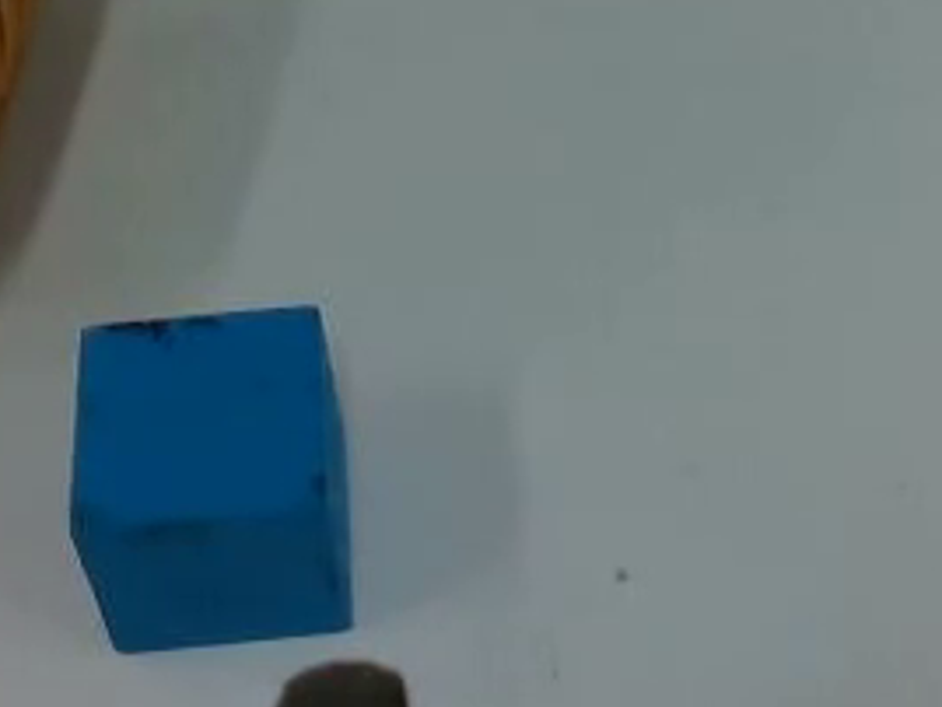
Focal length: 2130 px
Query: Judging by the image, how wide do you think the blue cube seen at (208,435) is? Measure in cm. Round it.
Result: Probably around 5 cm.
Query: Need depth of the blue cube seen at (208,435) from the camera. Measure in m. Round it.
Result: Approximately 0.41 m.
